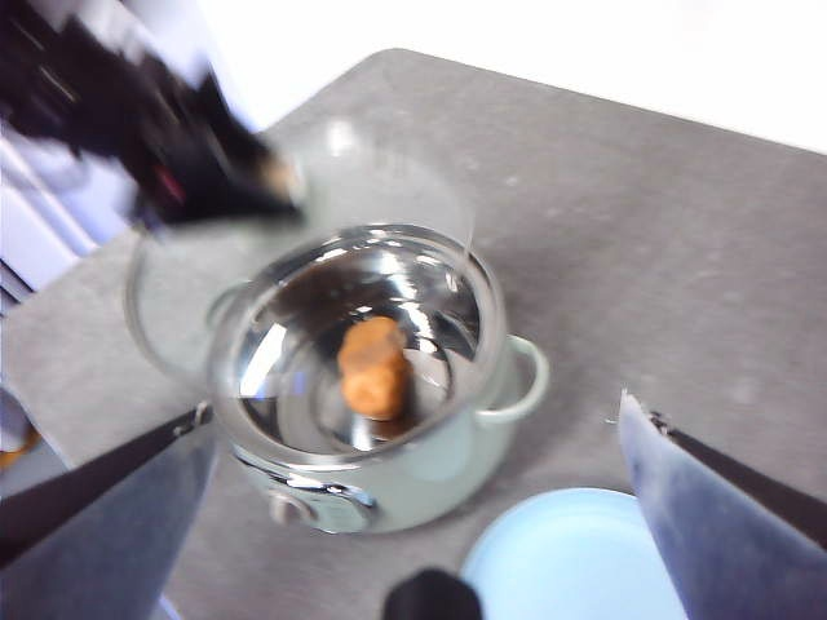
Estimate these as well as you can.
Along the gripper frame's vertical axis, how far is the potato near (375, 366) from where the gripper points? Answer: 14.1 cm down
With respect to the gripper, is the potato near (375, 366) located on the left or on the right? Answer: left
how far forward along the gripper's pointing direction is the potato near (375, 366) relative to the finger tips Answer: 30.6 cm
